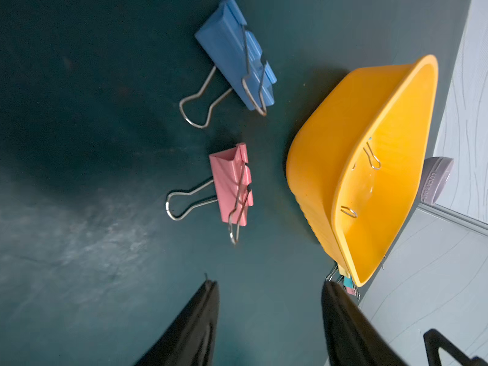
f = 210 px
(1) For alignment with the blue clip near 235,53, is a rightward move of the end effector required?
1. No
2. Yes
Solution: 1.
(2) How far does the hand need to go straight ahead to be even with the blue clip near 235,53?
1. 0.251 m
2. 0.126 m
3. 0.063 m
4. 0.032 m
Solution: 3.
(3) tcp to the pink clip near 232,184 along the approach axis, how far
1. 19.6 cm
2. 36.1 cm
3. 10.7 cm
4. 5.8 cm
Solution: 4.
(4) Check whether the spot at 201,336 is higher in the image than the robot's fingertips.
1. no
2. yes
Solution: 1.
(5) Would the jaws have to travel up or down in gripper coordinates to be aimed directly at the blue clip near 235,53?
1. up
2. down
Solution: 1.
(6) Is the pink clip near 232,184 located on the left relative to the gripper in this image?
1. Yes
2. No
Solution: 1.
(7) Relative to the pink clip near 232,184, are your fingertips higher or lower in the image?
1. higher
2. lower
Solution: 2.
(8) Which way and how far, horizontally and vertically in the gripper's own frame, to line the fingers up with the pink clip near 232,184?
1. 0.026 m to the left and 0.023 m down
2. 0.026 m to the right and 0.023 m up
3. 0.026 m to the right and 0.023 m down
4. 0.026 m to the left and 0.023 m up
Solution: 4.
